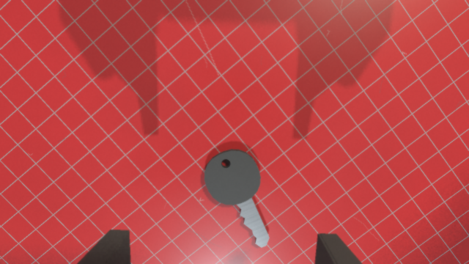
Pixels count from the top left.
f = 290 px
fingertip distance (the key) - 4.1 cm
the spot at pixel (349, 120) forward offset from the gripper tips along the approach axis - 4.4 cm
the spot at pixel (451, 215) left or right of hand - Right
